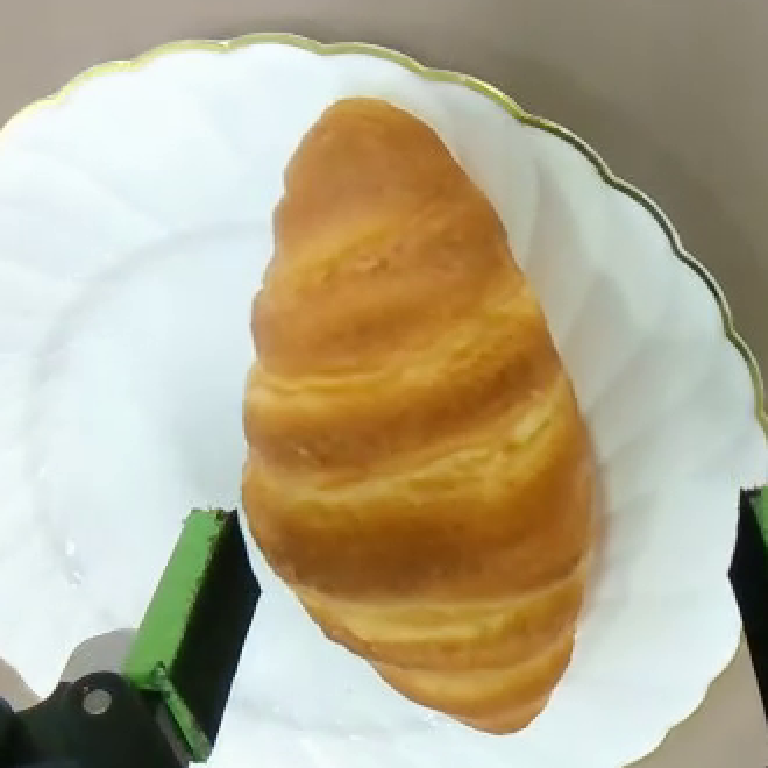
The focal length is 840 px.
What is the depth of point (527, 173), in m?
0.156
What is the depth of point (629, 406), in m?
0.173
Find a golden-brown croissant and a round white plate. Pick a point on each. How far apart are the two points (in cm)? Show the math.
Golden-brown croissant: at (415, 420), depth: about 13.9 cm
Round white plate: at (50, 345), depth: about 18.5 cm
Difference across the image: about 9.2 cm
Depth difference = 18.5 - 13.9 = 4.6 cm
Distance = sqrt(difference across the image^2 + depth difference^2) = sqrt(9.2^2 + 4.6^2) = 10.3 cm
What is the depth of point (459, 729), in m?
0.213
